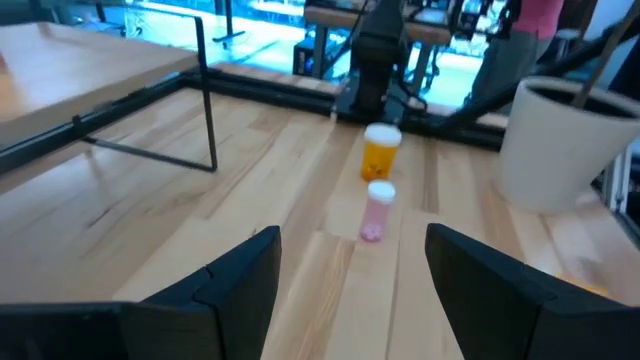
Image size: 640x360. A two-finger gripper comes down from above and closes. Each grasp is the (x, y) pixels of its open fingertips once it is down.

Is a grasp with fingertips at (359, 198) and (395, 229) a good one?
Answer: Yes

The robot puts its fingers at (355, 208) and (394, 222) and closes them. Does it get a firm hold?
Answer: Yes

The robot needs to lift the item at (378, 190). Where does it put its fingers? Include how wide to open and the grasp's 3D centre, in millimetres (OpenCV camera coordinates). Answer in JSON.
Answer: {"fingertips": [[353, 207], [398, 219]], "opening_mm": 47, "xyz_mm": [53, 30, 329]}

